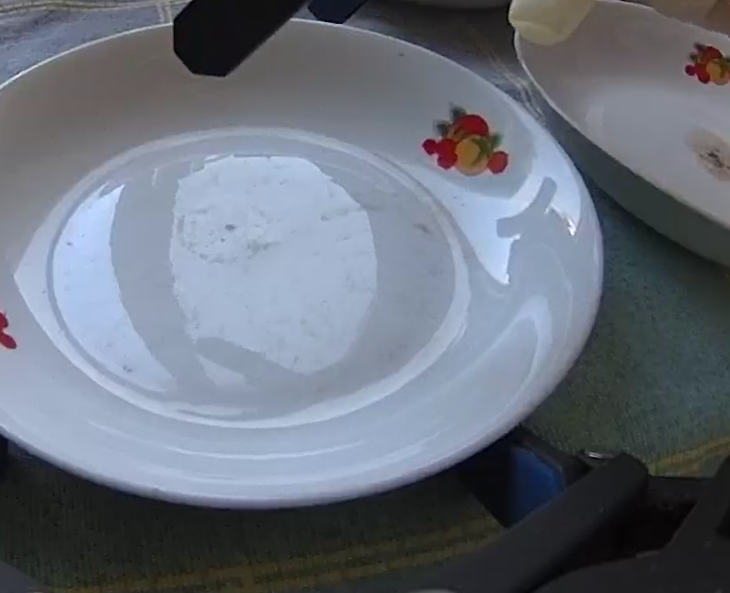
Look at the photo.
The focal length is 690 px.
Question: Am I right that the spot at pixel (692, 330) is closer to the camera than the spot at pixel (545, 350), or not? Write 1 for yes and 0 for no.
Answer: 0

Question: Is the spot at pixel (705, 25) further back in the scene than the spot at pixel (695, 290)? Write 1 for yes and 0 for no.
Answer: 0

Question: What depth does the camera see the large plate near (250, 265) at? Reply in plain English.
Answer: In camera coordinates, the large plate near (250, 265) has a depth of 0.185 metres.

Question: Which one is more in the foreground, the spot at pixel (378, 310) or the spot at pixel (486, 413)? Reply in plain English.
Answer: Comparing how far the spot at pixel (378, 310) and the spot at pixel (486, 413) are from the camera, the nearer is the spot at pixel (486, 413).

